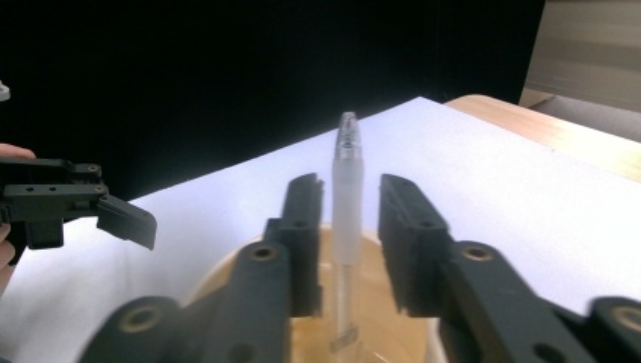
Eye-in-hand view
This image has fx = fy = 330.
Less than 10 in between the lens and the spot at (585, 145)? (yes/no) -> No
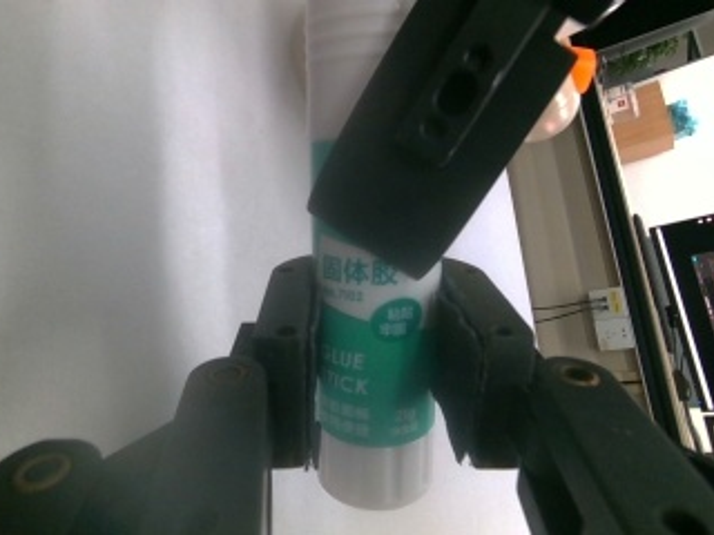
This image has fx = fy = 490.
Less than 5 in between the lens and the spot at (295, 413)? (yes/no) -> Yes
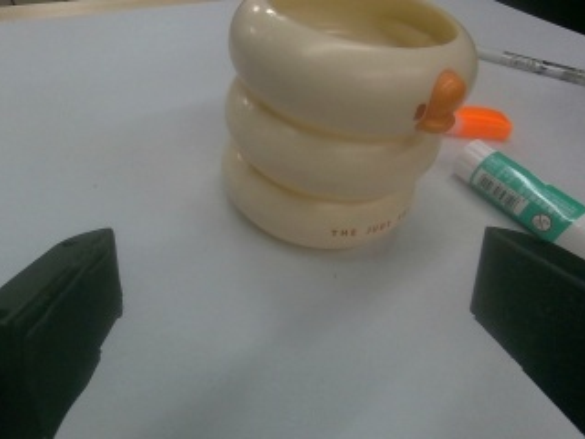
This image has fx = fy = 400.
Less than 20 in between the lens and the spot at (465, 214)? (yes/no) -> Yes
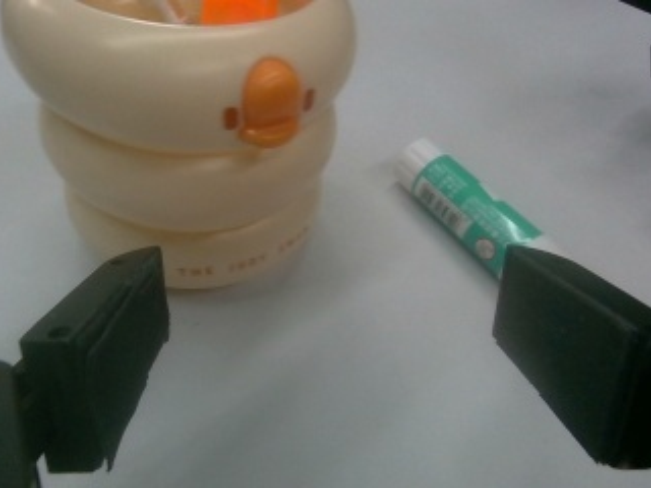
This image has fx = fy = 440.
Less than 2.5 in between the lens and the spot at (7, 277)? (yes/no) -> No
